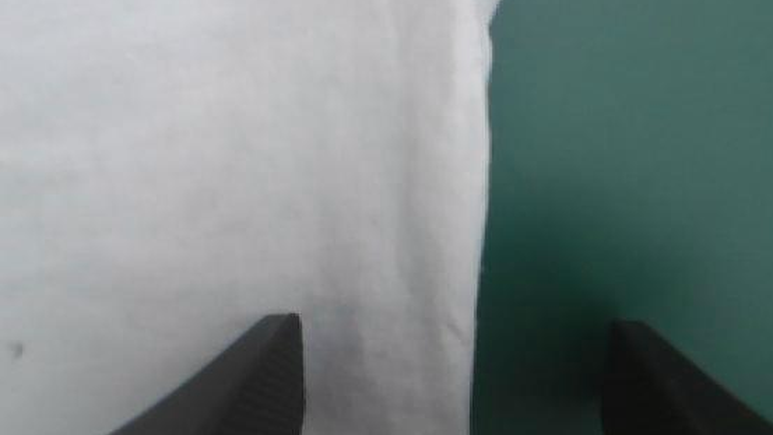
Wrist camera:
Q: To line up with the T-shirt seen at (243, 66), does the gripper go right or left?
A: left
Q: Is a 0.8 cm forward movement of the gripper going to undershoot the T-shirt seen at (243, 66) with the fingertips?
A: yes
